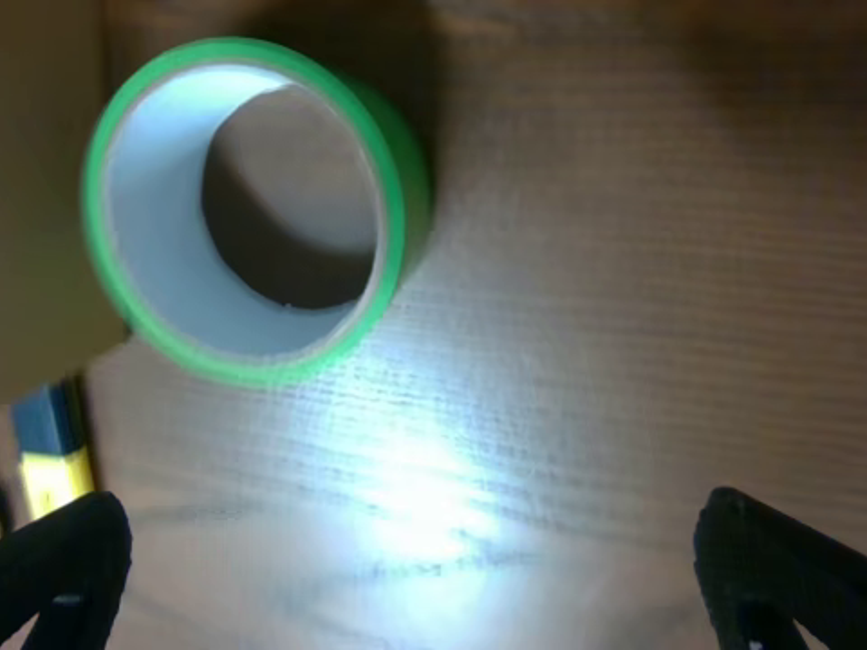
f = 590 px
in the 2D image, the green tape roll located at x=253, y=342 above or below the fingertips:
above
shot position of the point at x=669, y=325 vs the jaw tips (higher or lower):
higher
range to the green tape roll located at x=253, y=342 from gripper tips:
10.0 cm
